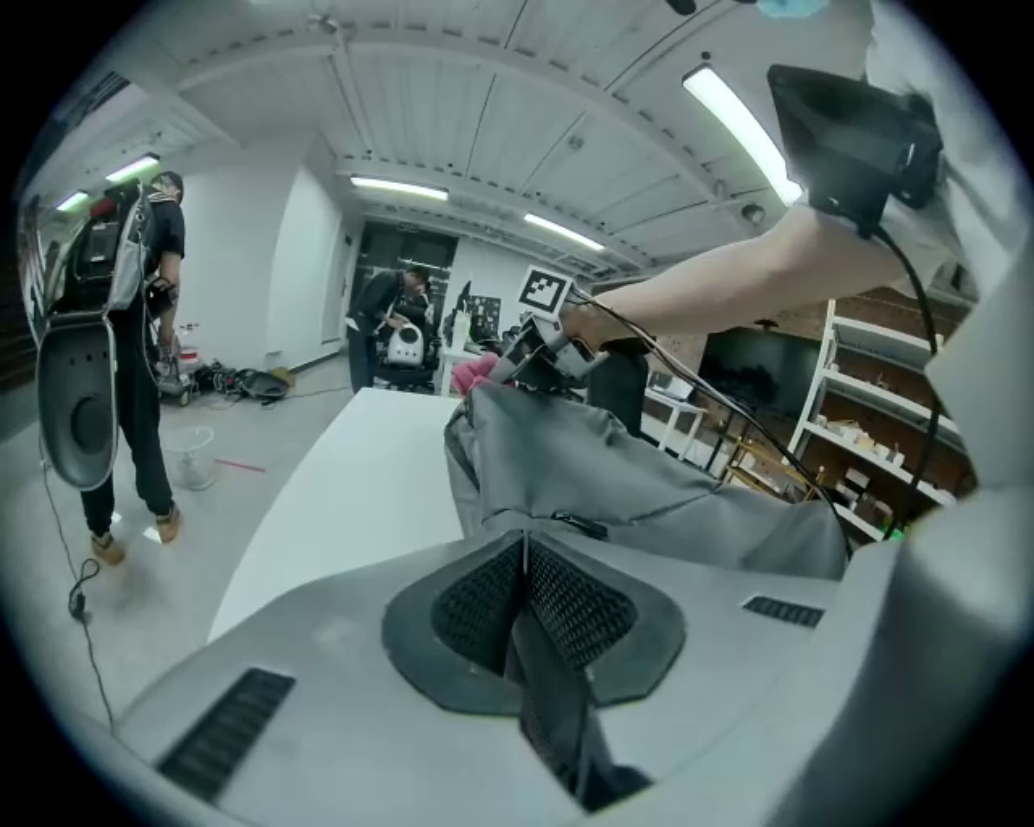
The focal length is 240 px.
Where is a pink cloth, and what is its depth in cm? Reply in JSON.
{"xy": [469, 375], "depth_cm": 36.4}
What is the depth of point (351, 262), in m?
3.47
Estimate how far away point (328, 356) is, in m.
3.46
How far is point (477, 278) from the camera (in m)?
4.30
